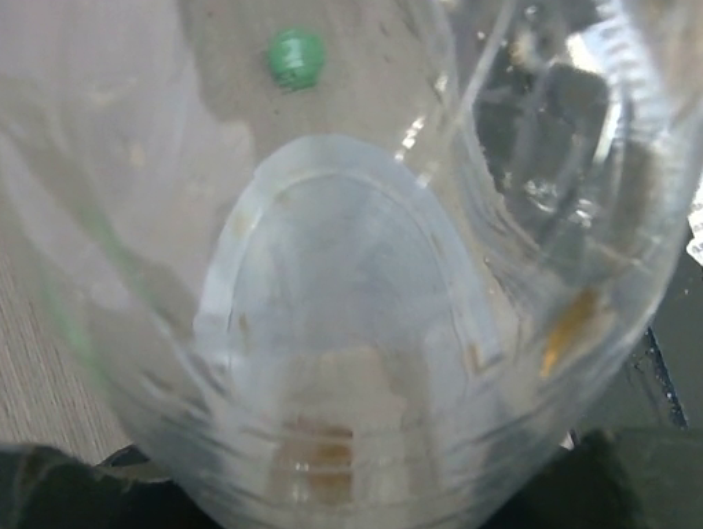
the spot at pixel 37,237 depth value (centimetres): 27.2
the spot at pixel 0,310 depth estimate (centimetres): 25.8
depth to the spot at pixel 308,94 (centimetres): 29.1
